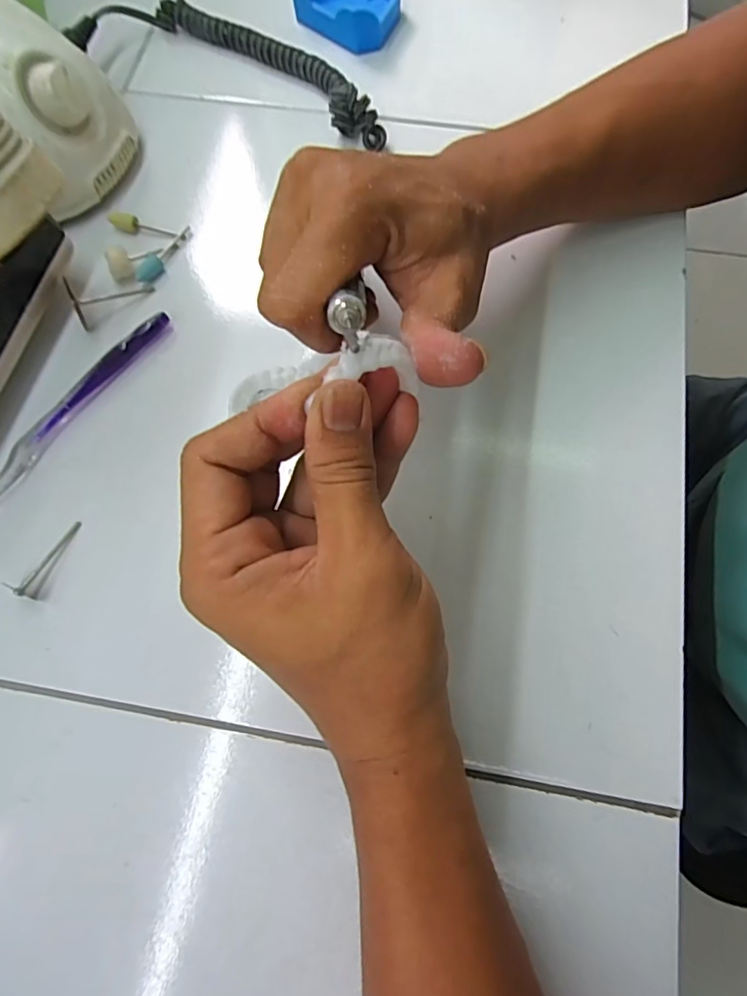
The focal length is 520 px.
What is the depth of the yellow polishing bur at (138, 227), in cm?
33.5
